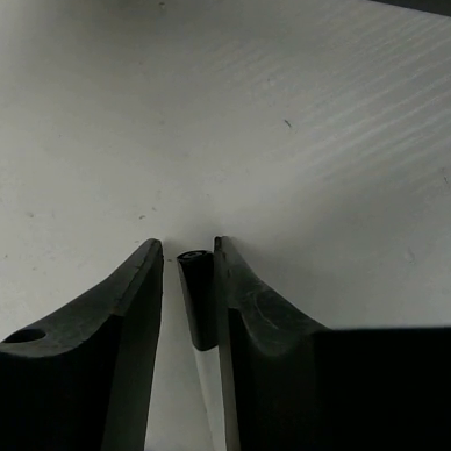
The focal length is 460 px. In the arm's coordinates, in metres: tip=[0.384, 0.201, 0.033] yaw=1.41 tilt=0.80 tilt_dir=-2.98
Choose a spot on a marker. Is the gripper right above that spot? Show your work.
Marker: at (195, 294)
Where the gripper would land: (194, 243)
Offset right in the image ≈ 0.001 m
Offset up in the image ≈ -0.017 m
Image right, in the arm's axes = (cos(yaw), sin(yaw)) = (cos(1.41), sin(1.41)) = (0.160, 0.987)
Image up, in the arm's axes = (-sin(yaw), cos(yaw)) = (-0.987, 0.160)
Move = offset right · image right + offset up · image up = 0.001 · (0.160, 0.987) + (-0.017) · (-0.987, 0.160) = (0.017, -0.002) m
Goal = tip + move = (0.384, 0.201) + (0.017, -0.002) = (0.401, 0.199) m
Distance to move = √(0.017² + (-0.002)²) = 0.017 m
Lined up (within 0.02 m)? 0.017 < 0.02, so yes
